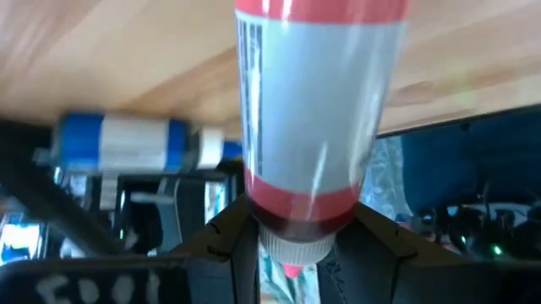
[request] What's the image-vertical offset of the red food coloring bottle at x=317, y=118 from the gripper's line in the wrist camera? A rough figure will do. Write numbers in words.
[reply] Four centimetres up.
